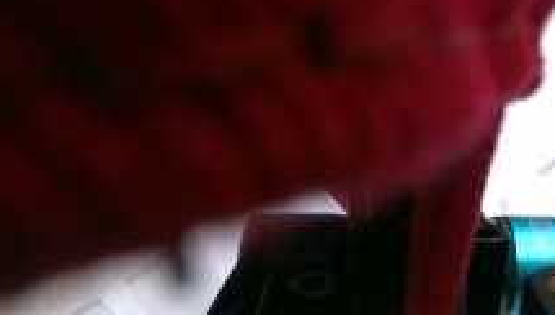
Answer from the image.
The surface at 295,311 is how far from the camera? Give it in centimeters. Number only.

7.0

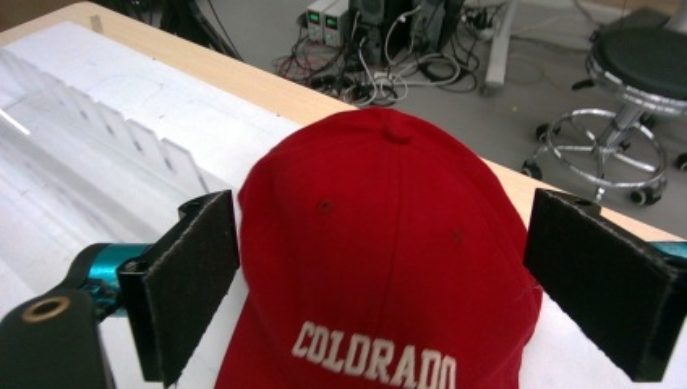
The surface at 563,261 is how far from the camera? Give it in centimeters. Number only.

8.7

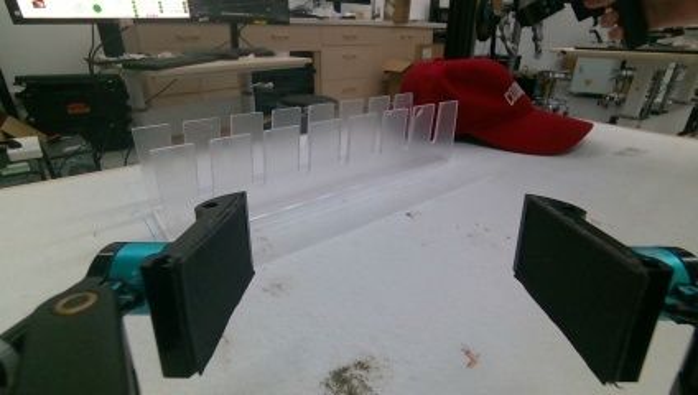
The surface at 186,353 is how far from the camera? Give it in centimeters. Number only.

6.8

